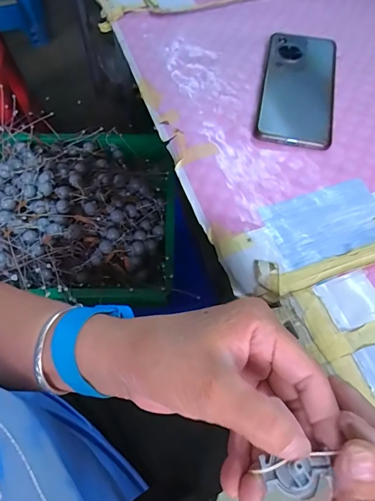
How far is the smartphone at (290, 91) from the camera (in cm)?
41.7
